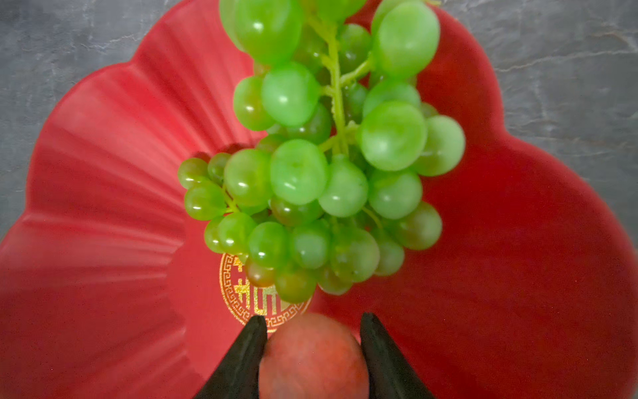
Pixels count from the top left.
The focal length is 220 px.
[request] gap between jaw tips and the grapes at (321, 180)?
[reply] Roughly 6.4 cm.
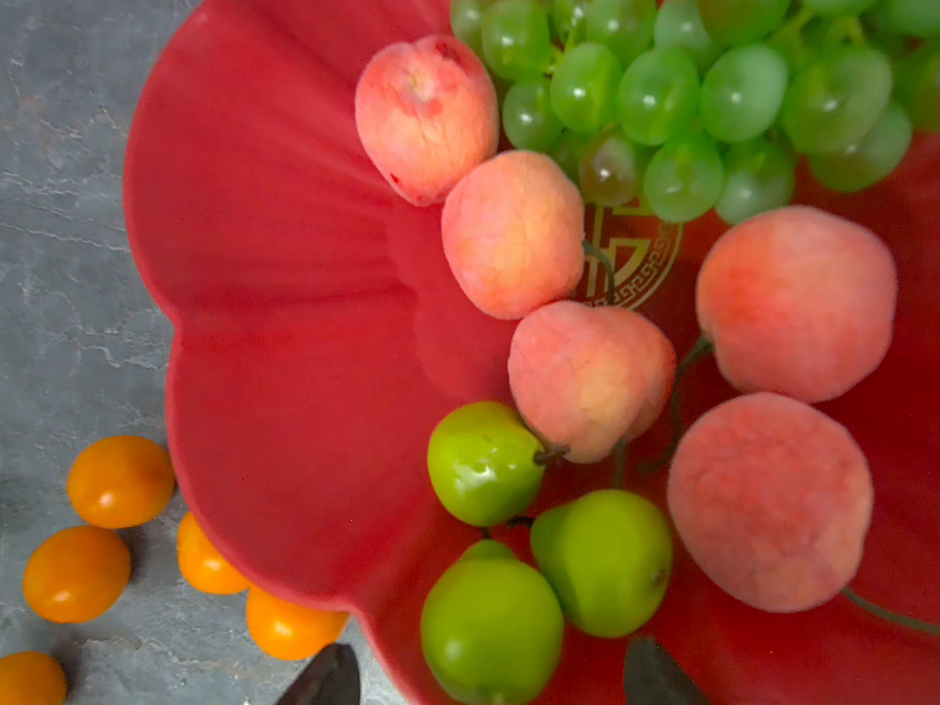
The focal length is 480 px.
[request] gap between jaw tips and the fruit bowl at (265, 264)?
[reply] Roughly 12.4 cm.
